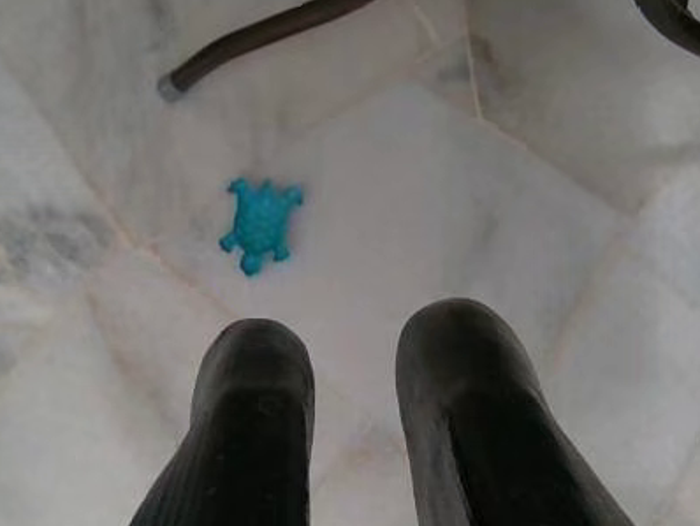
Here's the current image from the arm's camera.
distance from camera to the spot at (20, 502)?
649 mm
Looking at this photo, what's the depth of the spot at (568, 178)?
710 mm
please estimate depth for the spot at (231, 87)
710 mm
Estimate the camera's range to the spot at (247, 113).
704 mm
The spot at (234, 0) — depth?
728 mm
